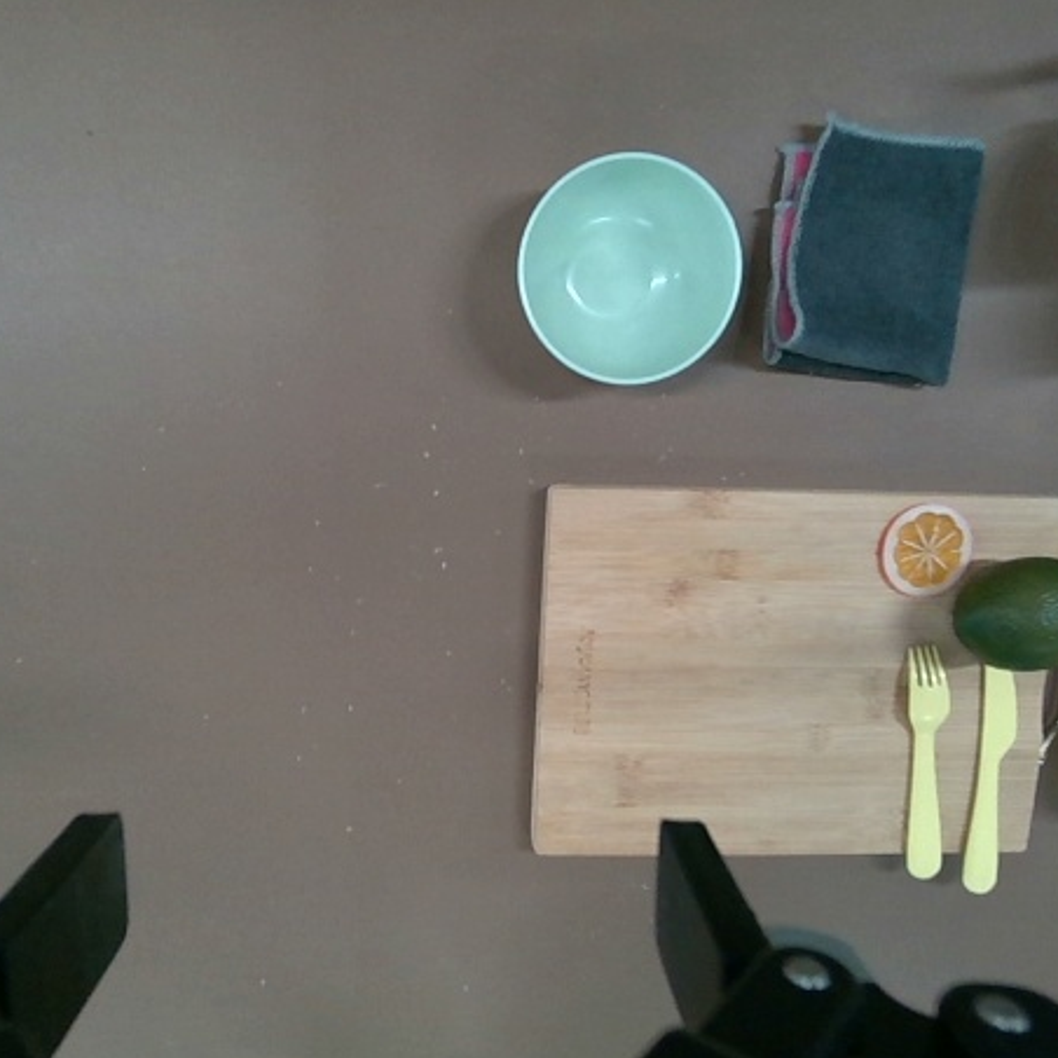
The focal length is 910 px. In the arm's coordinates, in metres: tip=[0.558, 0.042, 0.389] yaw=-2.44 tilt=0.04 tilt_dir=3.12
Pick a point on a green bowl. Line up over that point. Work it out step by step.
Green bowl: at (628, 263)
Going straight down, the gripper lands at: (415, 517)
Gap right in the image ≈ 0.124 m
Gap up in the image ≈ 0.149 m
Image right, in the arm's axes = (cos(yaw), sin(yaw)) = (cos(-2.44), sin(-2.44)) = (-0.764, -0.645)
Image up, in the arm's axes = (-sin(yaw), cos(yaw)) = (0.645, -0.764)
Move = gap right × image right + gap up × image up = 0.124 × (-0.764, -0.645) + 0.149 × (0.645, -0.764) = (0.001, -0.194) m
Target = tip + move = (0.558, 0.042) + (0.001, -0.194) = (0.559, -0.152) m
Length of the move = √(0.001² + (-0.194)²) = 0.194 m
Already lined up (within 0.02 m)? 0.194 ≥ 0.02, so no
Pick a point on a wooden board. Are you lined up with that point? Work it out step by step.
Wooden board: at (726, 630)
Going straight down, the gripper lands at: (415, 517)
Gap right in the image ≈ 0.191 m
Gap up in the image ≈ -0.072 m
Image right, in the arm's axes = (cos(yaw), sin(yaw)) = (cos(-2.44), sin(-2.44)) = (-0.764, -0.645)
Image up, in the arm's axes = (-sin(yaw), cos(yaw)) = (0.645, -0.764)
Move = gap right × image right + gap up × image up = 0.191 × (-0.764, -0.645) + (-0.072) × (0.645, -0.764) = (-0.192, -0.068) m
Target = tip + move = (0.558, 0.042) + (-0.192, -0.068) = (0.366, -0.026) m
Length of the move = √((-0.192)² + (-0.068)²) = 0.204 m
Lined up (within 0.02 m)? 0.204 ≥ 0.02, so no
